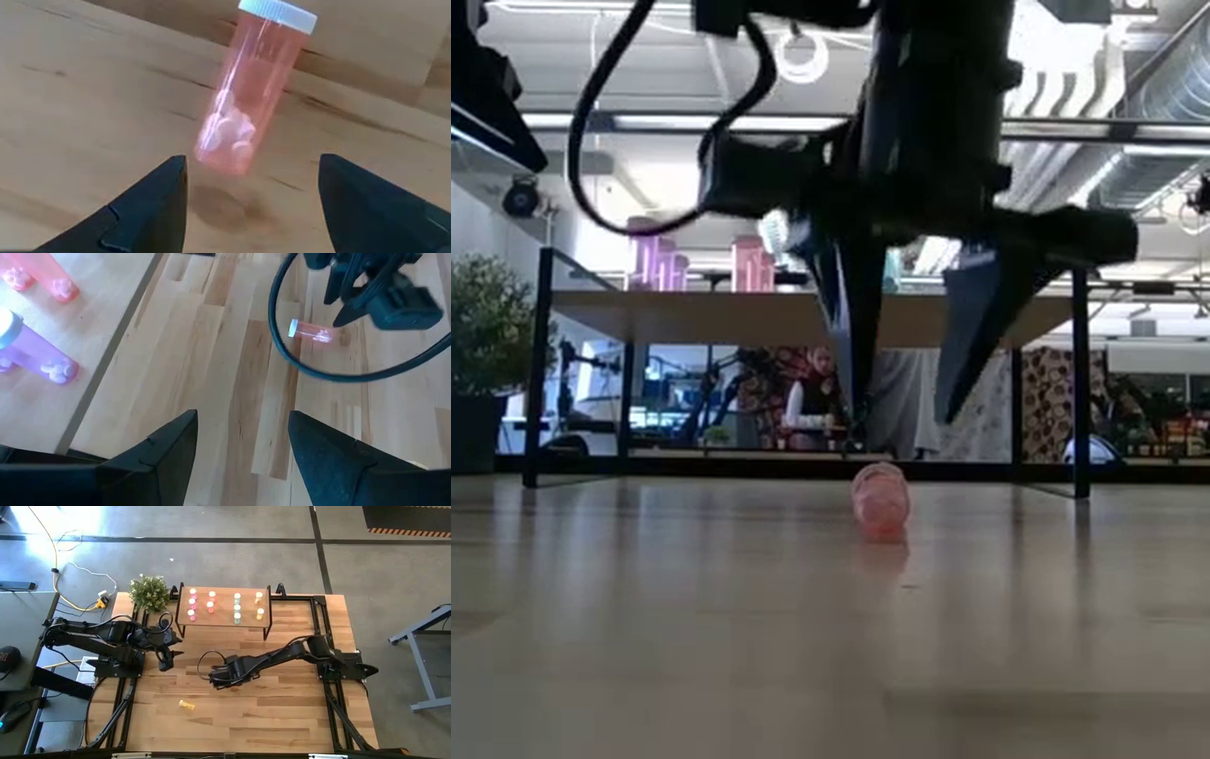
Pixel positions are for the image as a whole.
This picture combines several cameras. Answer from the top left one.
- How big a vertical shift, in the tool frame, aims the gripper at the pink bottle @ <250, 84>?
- Up: 11 mm
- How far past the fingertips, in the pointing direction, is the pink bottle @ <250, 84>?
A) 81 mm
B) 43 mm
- B) 43 mm
